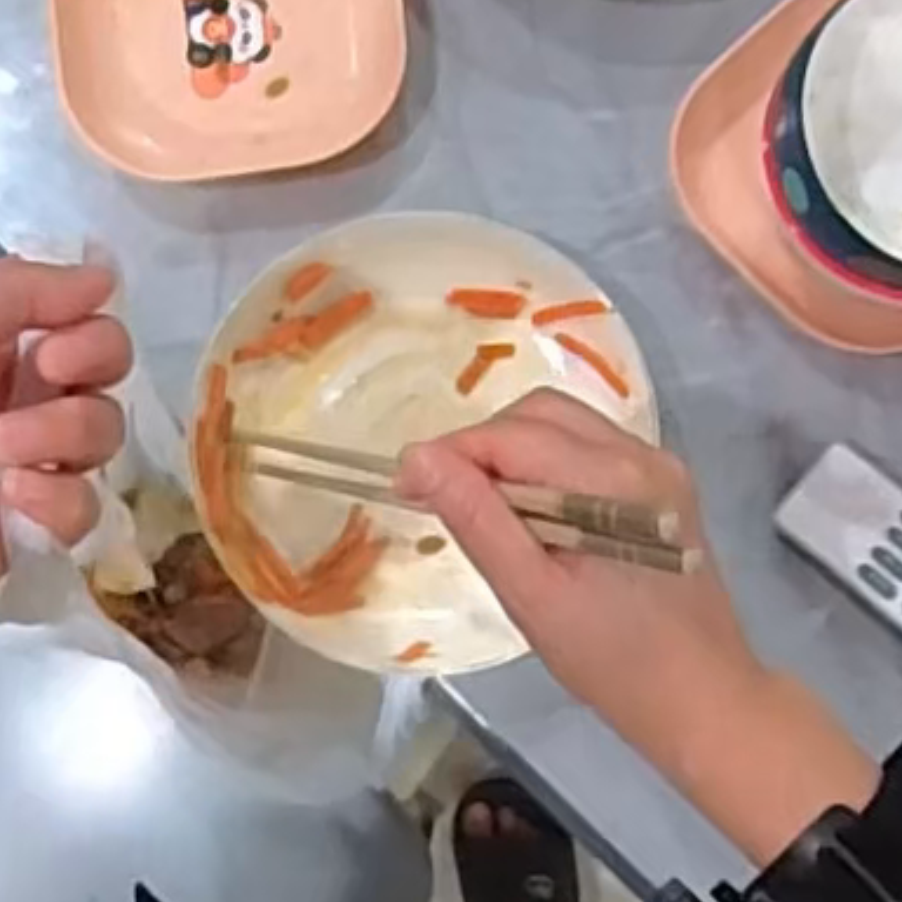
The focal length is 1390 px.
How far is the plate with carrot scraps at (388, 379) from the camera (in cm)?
54.7
